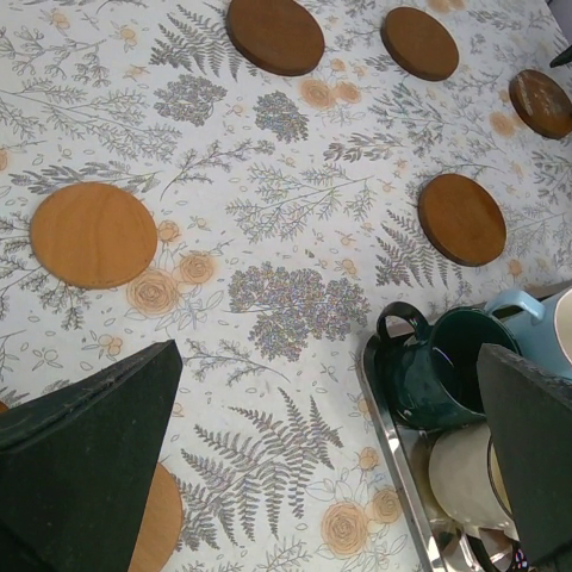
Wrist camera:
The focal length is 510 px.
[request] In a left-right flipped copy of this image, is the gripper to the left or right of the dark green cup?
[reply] right
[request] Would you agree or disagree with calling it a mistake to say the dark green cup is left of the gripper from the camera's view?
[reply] agree
